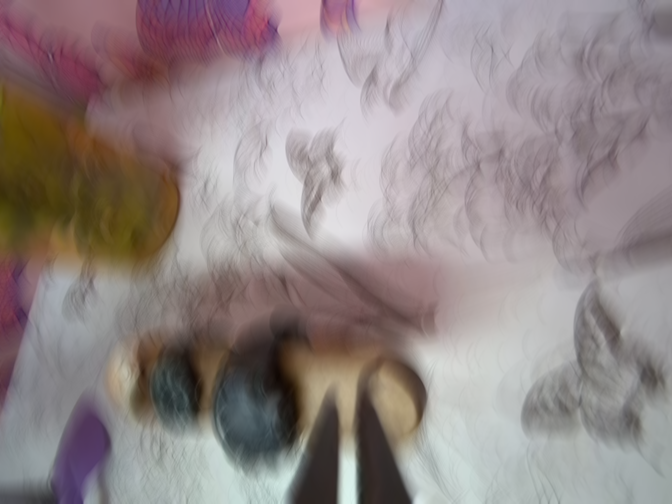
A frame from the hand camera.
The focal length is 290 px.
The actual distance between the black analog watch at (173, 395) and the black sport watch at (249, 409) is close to 0.075 meters.
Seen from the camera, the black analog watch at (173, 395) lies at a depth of 0.204 meters.
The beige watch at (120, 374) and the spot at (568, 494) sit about 0.313 meters from each other.
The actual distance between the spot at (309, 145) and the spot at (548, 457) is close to 0.307 meters.
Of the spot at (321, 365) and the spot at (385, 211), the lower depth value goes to the spot at (321, 365).
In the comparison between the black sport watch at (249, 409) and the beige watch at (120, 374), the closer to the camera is the black sport watch.
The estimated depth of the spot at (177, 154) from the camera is 0.409 meters.
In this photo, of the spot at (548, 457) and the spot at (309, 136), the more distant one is the spot at (309, 136).
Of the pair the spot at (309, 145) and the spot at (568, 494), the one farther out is the spot at (309, 145).
